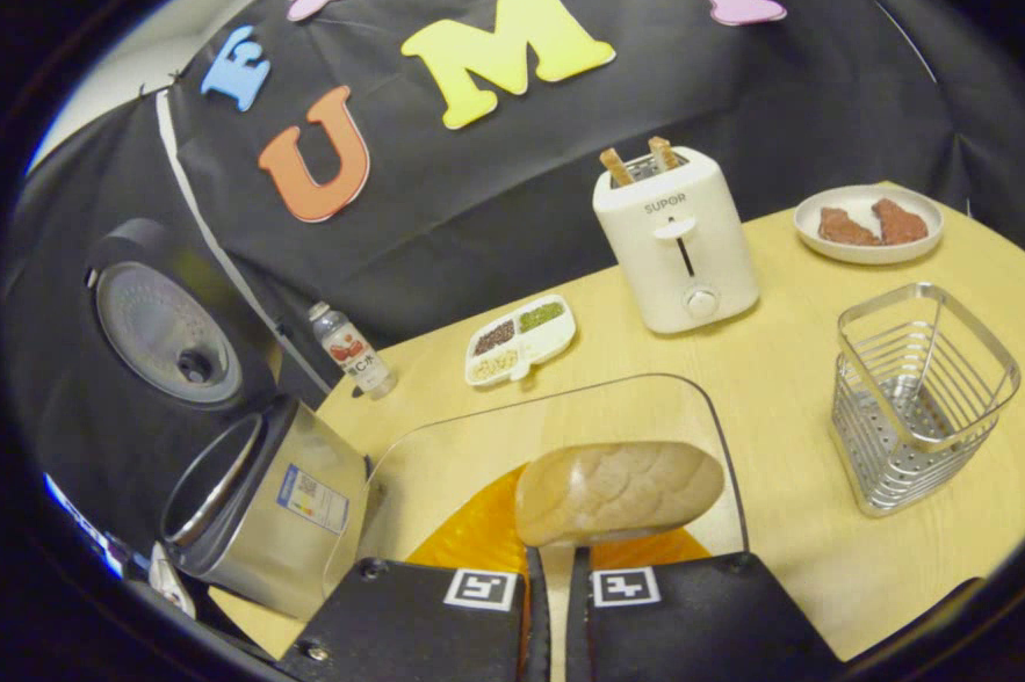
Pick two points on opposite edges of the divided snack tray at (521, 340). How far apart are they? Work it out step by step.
True size: about 17.2 cm
Edge pixels: (464, 372), (574, 315)
Size in the image = sqrt((574 - 464)^2 + (372 - 315)^2) = 124 px
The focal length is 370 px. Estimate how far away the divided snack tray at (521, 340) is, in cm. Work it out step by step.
Distance from the camera = focal length * true size / size in the image = 370 * 17.2 / 124 = 51.3 cm
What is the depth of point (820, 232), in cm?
40.1
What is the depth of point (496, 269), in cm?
75.7
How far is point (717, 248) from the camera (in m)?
0.296
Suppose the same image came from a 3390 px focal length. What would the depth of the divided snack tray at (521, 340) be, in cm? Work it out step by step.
Distance from the camera = focal length * true size / size in the image = 3390 * 17.2 / 124 = 470.2 cm
